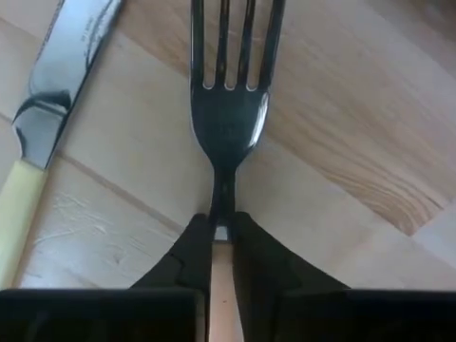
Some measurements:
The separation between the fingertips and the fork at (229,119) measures 1.7 in.
